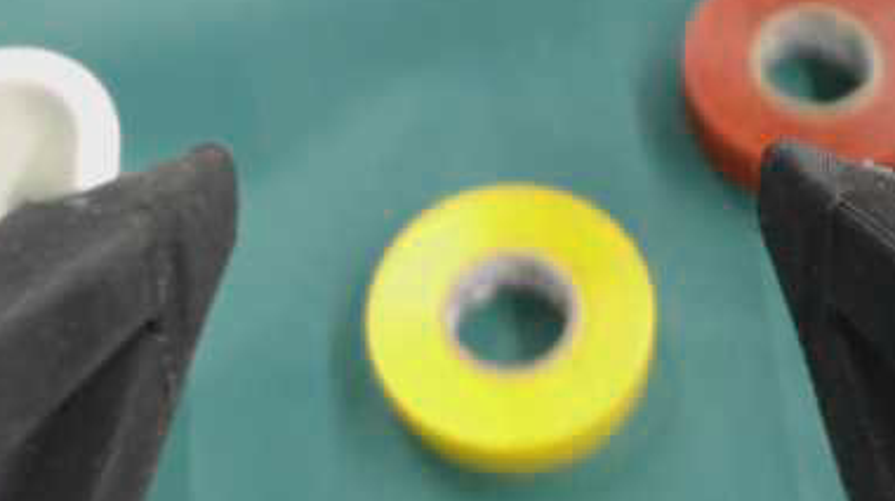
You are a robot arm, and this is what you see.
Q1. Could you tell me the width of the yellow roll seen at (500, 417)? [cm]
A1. Around 7.5 centimetres

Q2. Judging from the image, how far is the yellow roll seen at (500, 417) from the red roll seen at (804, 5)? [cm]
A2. Around 15.5 centimetres

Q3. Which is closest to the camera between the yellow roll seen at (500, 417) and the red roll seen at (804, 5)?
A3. The yellow roll

